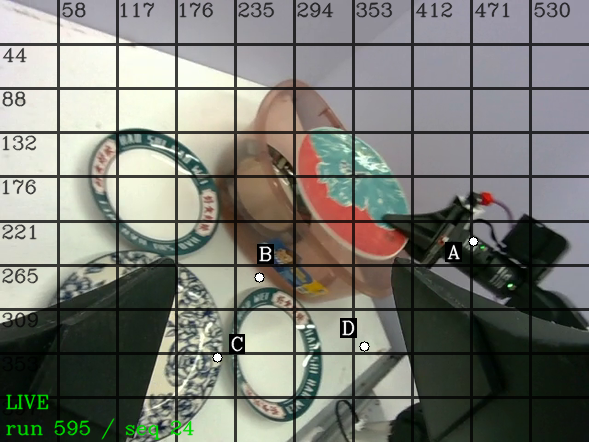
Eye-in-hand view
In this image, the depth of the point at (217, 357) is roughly 47.7 centimetres.
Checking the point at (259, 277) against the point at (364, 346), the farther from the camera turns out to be the point at (364, 346).
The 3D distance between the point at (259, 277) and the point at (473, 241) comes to 33.8 centimetres.
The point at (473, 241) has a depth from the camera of 50.5 centimetres.
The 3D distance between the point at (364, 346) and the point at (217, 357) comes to 39.3 centimetres.
